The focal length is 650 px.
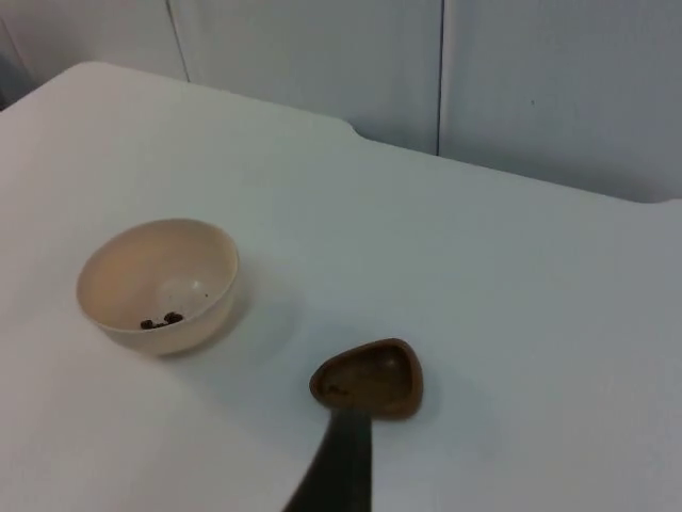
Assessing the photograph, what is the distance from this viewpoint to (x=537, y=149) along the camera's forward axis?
755 mm

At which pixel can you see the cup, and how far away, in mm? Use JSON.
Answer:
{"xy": [370, 378], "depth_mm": 556}

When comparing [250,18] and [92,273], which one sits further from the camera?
[250,18]

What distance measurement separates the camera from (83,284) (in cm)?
58.6

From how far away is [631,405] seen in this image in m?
0.532

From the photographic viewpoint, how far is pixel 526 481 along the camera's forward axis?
1.616 feet

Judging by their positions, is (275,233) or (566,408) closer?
(566,408)

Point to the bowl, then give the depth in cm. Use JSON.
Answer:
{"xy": [161, 282], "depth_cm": 65.9}

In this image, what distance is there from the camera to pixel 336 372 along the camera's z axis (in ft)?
1.829

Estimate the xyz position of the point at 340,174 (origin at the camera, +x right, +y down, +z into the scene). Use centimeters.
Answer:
(0.1, -12.2, 78.8)

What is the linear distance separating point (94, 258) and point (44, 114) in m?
0.446

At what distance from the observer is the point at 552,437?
0.517 metres

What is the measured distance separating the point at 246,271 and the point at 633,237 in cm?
39.9

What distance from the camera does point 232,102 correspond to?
92.6 cm

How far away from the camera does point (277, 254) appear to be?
694 millimetres

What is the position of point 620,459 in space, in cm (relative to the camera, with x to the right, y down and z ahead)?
(21.4, 14.1, 50.0)

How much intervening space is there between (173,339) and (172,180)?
0.309 metres

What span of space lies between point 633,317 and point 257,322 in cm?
34.8

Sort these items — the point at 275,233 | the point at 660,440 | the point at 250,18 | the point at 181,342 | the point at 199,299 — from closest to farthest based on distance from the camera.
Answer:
the point at 660,440 < the point at 181,342 < the point at 199,299 < the point at 275,233 < the point at 250,18
